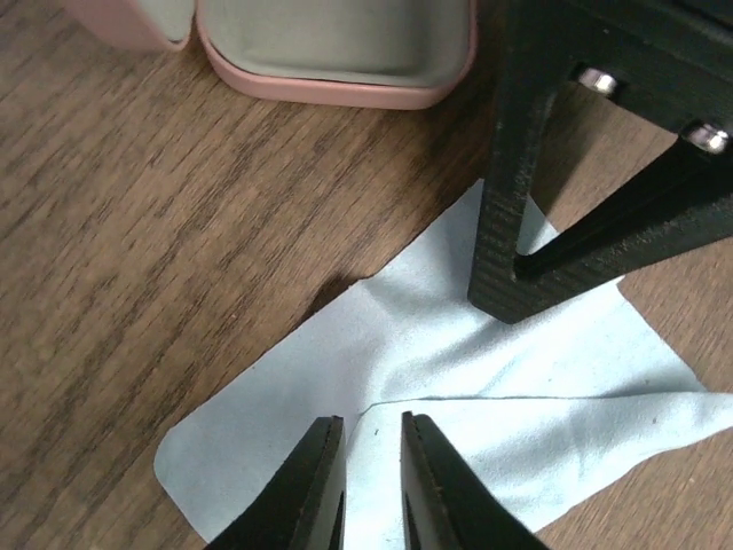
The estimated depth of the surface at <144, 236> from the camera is 11.4 centimetres.
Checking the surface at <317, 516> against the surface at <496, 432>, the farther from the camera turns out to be the surface at <496, 432>.
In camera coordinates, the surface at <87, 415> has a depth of 11.1 centimetres.
